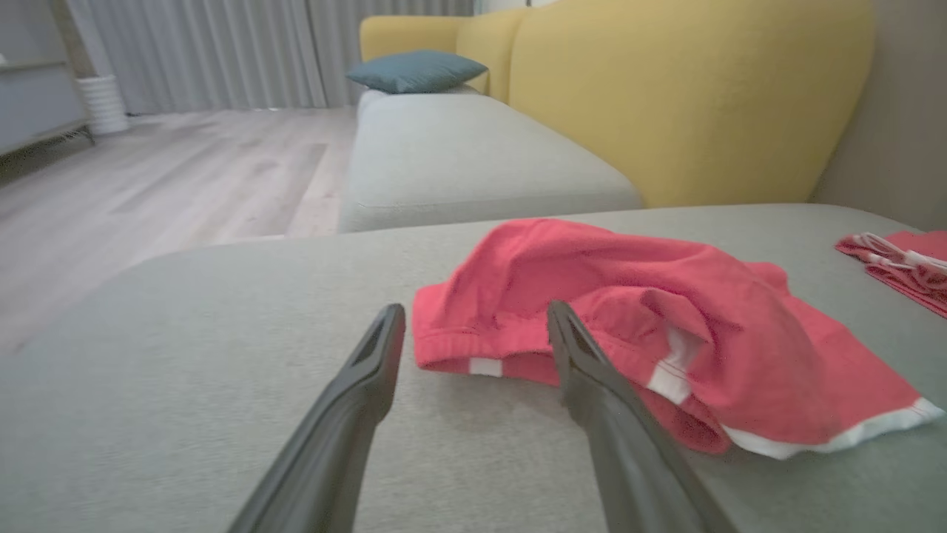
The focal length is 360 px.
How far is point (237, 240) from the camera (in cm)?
117.3
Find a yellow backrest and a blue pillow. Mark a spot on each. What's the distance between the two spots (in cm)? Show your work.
Yellow backrest: at (701, 91), depth ≈ 57.9 cm
Blue pillow: at (422, 71), depth ≈ 152.4 cm
Offset in the image plane ≈ 83.3 cm
Depth offset = 152.4 - 57.9 = 94.5 cm
Distance = √(offset in the image plane² + depth offset²) = √(83.3² + 94.5²) = 126.0 cm
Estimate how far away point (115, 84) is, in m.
2.388
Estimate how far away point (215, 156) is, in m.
1.977
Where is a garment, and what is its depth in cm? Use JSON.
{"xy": [751, 374], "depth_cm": 16.1}
